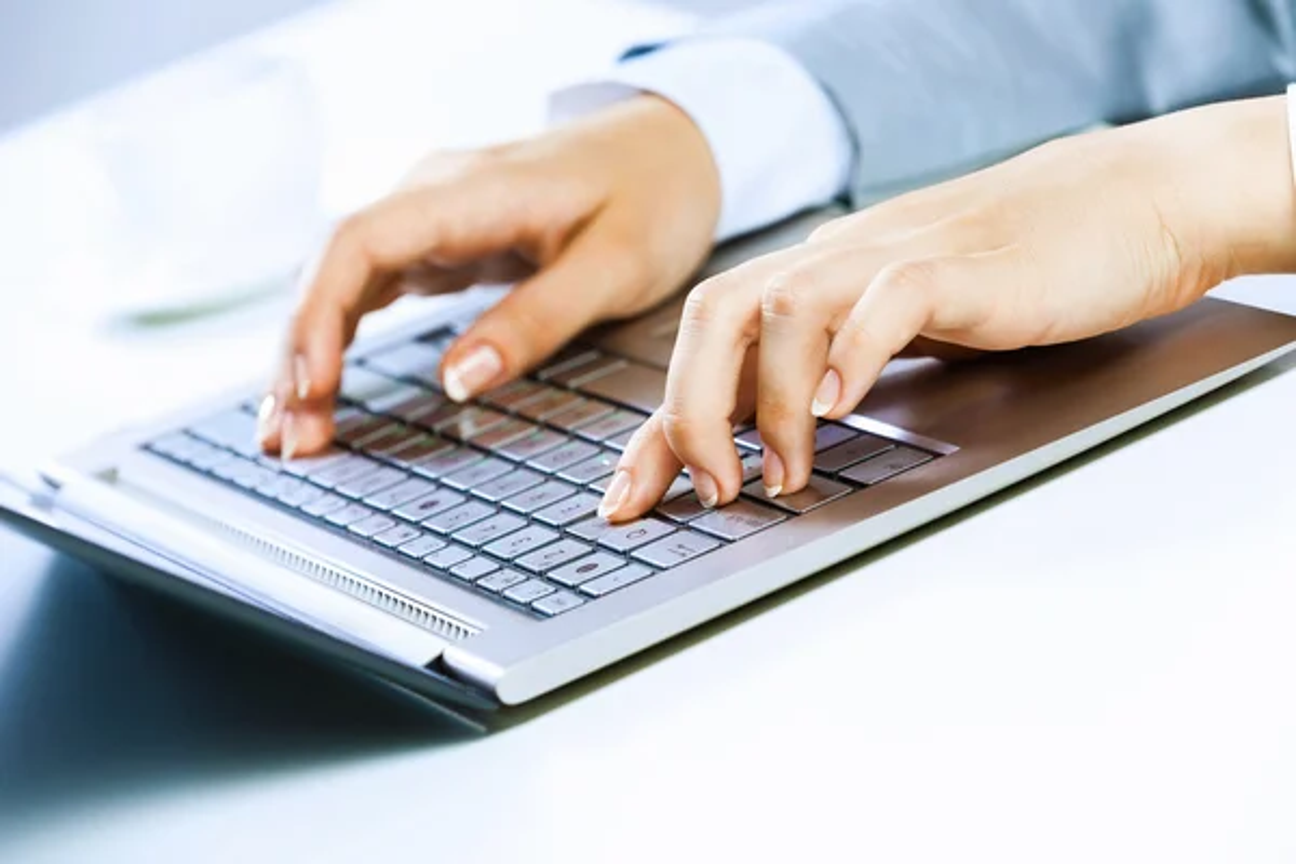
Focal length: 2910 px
<question>depth from camera for the keyboard key located at <804, 495>
[metres] No need to be exact. Number only.</question>
<answer>0.81</answer>
<question>What's the distance between the laptop keyboard located at <517, 478> and the keyboard key located at <804, 495>? [metres] No need to be exact. Number only.</question>
<answer>0.09</answer>
